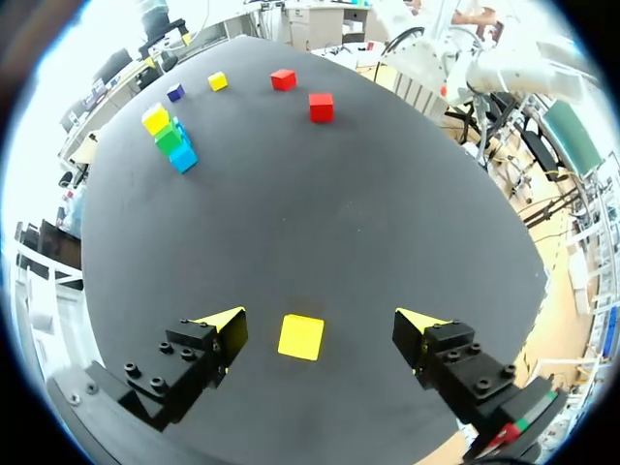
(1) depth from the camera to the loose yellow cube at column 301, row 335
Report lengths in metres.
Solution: I'd estimate 0.140 metres.
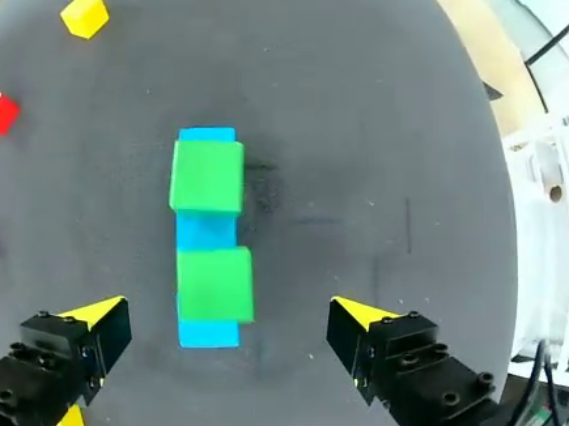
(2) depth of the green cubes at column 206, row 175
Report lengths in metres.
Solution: I'd estimate 0.109 metres.
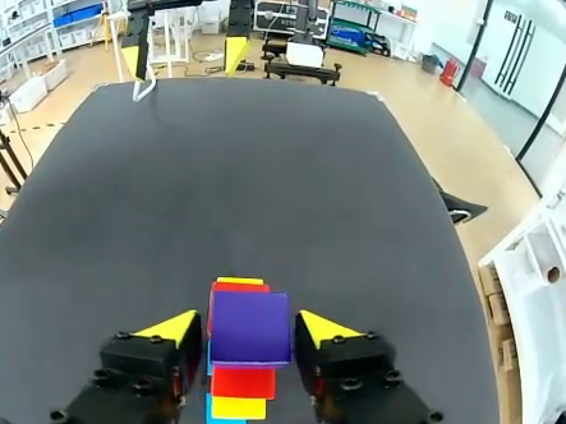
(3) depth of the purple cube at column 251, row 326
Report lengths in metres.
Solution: I'd estimate 0.089 metres.
